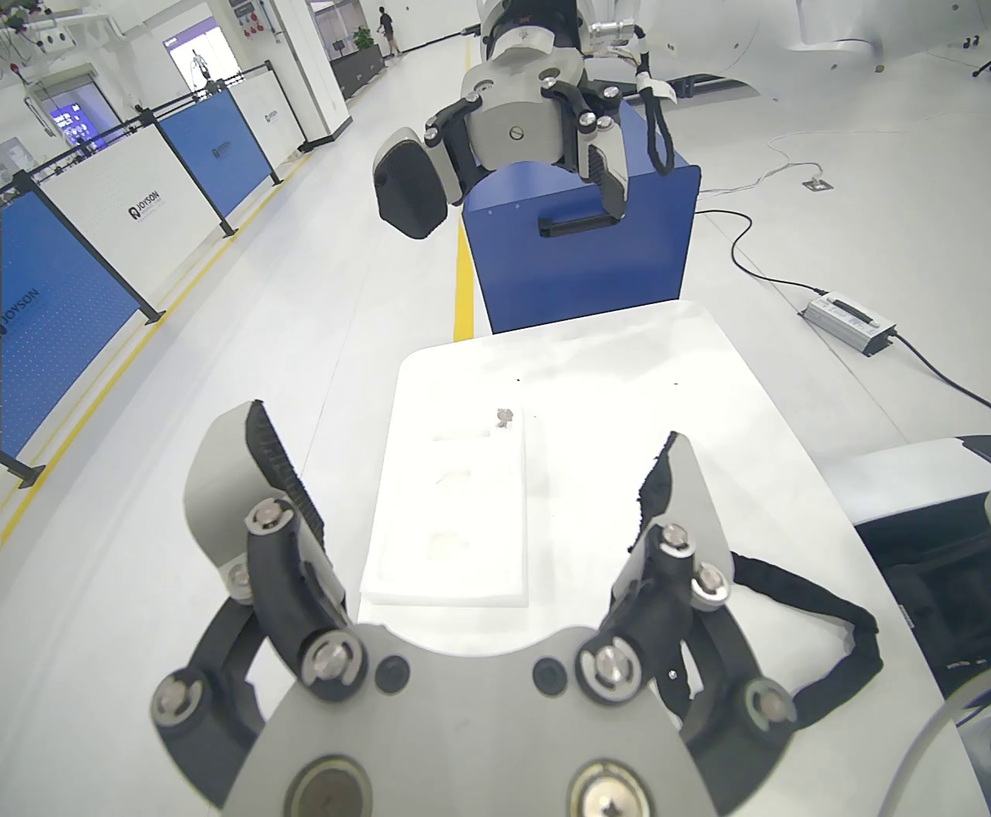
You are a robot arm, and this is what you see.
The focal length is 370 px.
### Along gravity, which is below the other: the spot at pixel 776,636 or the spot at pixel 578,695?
The spot at pixel 776,636.

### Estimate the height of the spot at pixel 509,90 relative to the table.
Approx. 0.435 m.

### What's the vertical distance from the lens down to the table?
Approx. 0.471 m.

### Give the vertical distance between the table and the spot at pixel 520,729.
Approx. 0.404 m.

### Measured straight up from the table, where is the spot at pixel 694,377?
Approx. 0.000 m.

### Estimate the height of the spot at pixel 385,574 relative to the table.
Approx. 0.035 m.

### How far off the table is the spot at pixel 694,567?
Approx. 0.381 m.

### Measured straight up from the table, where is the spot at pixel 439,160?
Approx. 0.410 m.

